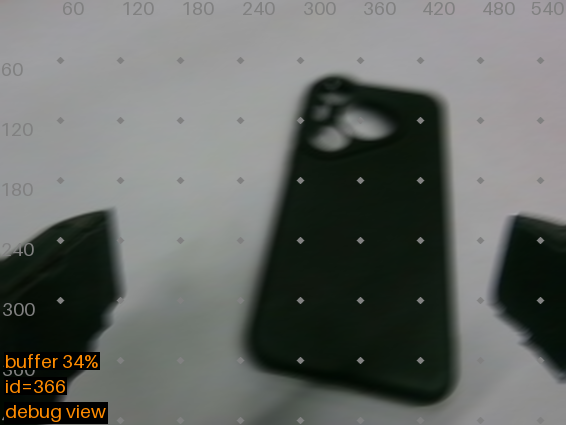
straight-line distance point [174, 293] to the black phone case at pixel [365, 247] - 84 millimetres.
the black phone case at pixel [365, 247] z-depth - 166 millimetres.
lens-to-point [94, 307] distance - 79 millimetres.
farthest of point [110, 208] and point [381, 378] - Point [110, 208].
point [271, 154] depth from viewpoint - 205 millimetres.
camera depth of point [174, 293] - 161 millimetres.
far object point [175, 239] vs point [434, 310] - Point [175, 239].
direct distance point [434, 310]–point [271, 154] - 109 millimetres.
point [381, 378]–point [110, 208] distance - 142 millimetres.
